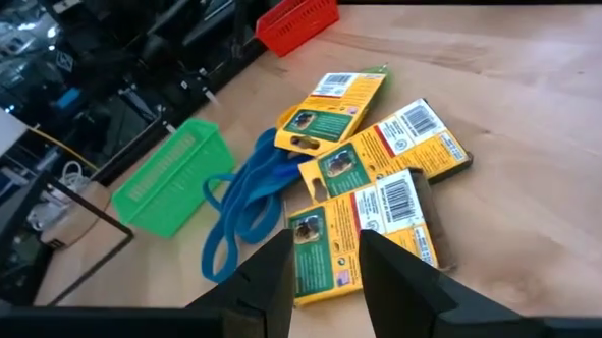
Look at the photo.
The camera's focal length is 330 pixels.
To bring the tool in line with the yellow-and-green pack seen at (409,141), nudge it right.
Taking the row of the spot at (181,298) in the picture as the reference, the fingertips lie above it.
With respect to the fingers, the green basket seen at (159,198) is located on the left.
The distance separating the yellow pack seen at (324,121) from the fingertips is 21.8 centimetres.
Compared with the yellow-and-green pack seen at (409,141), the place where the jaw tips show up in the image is lower.
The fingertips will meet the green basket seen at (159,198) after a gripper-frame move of 15.5 centimetres to the left, 7.7 centimetres down and 22.8 centimetres forward.
